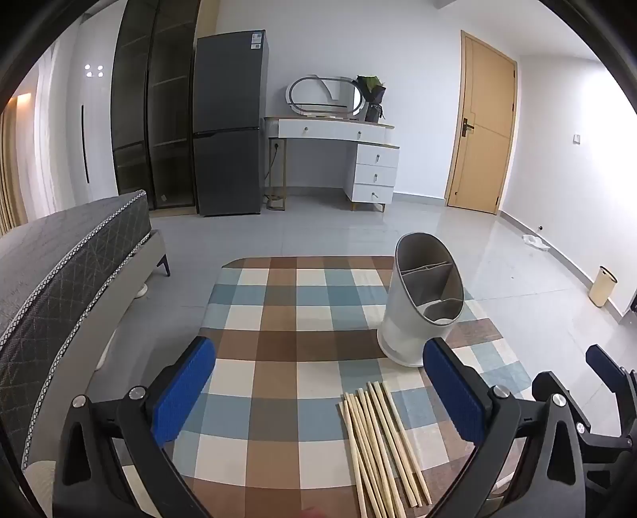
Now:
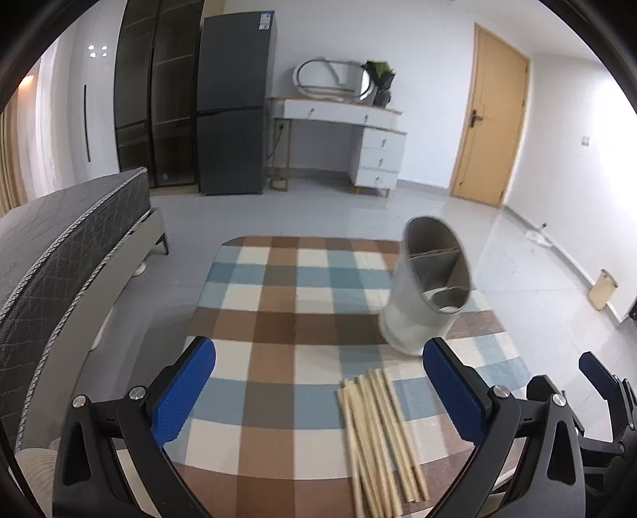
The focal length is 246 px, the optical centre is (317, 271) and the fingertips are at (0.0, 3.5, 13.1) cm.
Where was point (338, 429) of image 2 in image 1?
[341, 440]
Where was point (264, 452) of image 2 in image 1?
[270, 465]
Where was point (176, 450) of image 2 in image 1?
[186, 465]
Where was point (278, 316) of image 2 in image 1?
[280, 335]
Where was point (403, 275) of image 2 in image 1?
[397, 290]
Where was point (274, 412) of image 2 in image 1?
[278, 426]
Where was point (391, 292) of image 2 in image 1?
[387, 307]
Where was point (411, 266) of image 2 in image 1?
[405, 281]
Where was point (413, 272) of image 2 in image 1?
[407, 287]
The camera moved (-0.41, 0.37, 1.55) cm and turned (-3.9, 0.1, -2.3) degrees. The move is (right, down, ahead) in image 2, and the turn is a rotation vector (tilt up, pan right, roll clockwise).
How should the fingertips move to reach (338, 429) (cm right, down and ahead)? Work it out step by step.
In image 1: (341, 440)
Lens distortion: too large to triangulate
Depth ≈ 24.2 cm
Right of the camera ≈ 2.4 cm
Down from the camera ≈ 18.2 cm
Offset = (right, down, depth) - fingertips = (2.4, 18.2, 24.2) - (0.0, 3.5, 13.1) = (2.4, 14.7, 11.1) cm
Between the fingers? no
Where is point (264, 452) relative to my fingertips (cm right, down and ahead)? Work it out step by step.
In image 1: (270, 465)
Lens distortion: too large to triangulate
Depth ≈ 21.1 cm
Right of the camera ≈ -5.8 cm
Down from the camera ≈ 19.7 cm
Offset = (right, down, depth) - fingertips = (-5.8, 19.7, 21.1) - (0.0, 3.5, 13.1) = (-5.8, 16.2, 8.0) cm
Between the fingers? no
